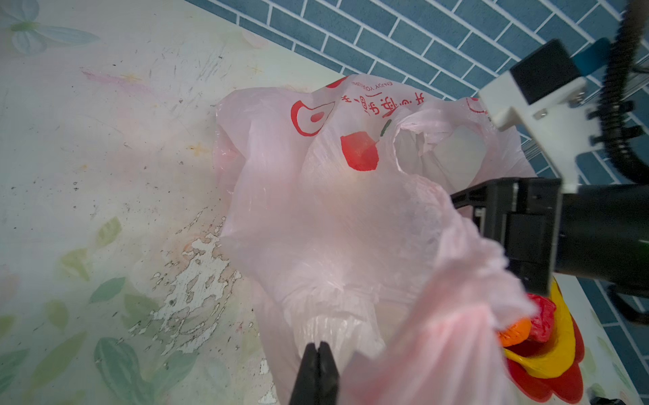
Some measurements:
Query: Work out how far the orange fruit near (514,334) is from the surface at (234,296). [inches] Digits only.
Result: 13.8
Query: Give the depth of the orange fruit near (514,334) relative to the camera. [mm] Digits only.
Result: 290
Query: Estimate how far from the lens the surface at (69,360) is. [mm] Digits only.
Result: 174
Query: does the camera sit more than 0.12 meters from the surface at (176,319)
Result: Yes.
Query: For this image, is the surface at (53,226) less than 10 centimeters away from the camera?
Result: No.
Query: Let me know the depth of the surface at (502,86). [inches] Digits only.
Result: 5.4
